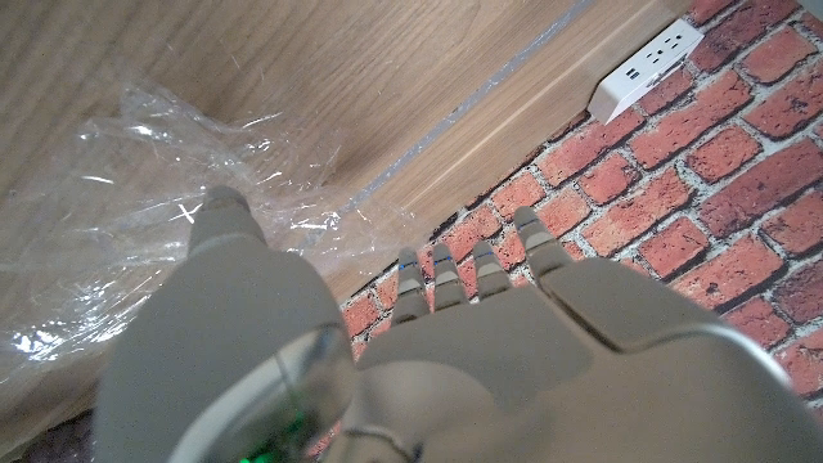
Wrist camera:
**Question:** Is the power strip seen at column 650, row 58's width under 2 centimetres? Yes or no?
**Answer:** No

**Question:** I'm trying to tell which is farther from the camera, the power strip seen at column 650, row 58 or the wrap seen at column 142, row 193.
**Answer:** The power strip

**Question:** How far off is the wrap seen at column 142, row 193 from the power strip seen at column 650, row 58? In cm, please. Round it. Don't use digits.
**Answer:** Sixty-four centimetres

